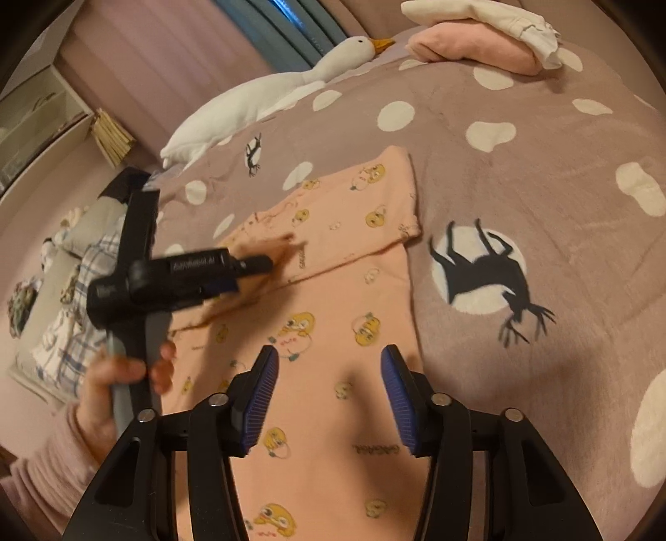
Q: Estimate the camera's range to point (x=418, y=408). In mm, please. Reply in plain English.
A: From the viewpoint of this photo, point (x=418, y=408) is 73 millimetres away.
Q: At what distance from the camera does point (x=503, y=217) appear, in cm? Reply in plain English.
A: Looking through the camera, point (x=503, y=217) is about 15.8 centimetres away.
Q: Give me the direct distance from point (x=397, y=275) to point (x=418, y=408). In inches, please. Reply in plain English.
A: The distance from point (x=397, y=275) to point (x=418, y=408) is 4.8 inches.
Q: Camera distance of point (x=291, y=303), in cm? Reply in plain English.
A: From the viewpoint of this photo, point (x=291, y=303) is 23.7 centimetres away.
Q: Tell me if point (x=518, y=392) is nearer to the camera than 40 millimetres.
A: No
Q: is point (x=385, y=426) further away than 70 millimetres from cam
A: Yes
